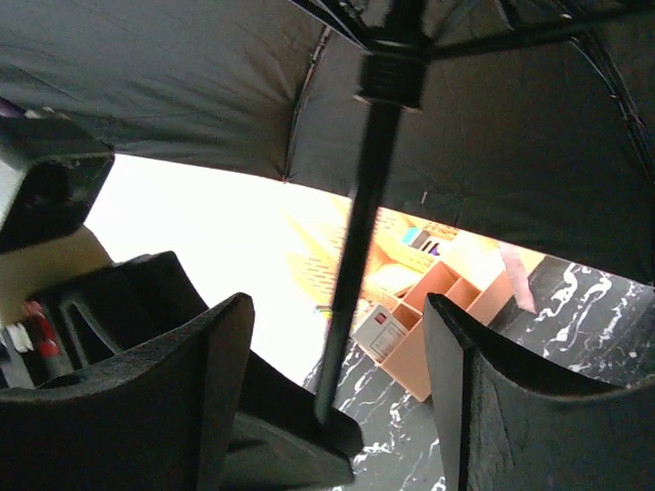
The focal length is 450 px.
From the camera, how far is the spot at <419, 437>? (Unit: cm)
53.7 cm
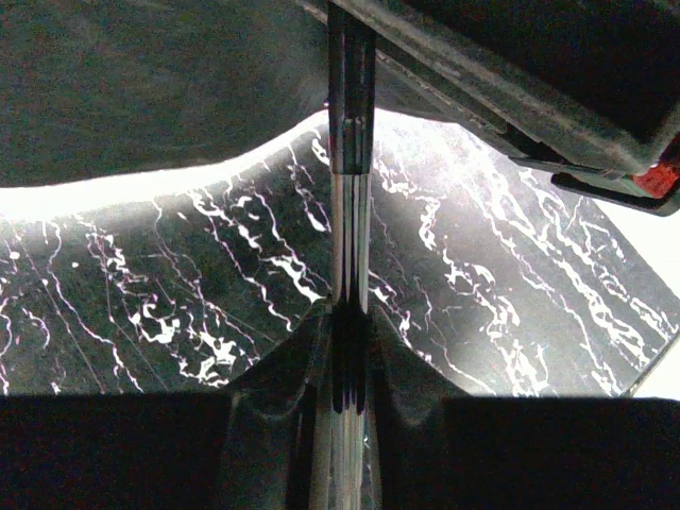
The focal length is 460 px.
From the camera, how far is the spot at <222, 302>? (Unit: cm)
43.2 cm
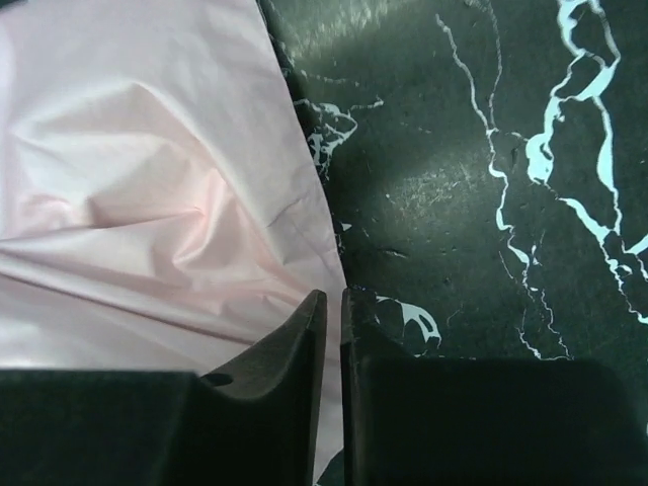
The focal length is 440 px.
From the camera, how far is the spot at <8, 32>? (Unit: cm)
18.1 cm
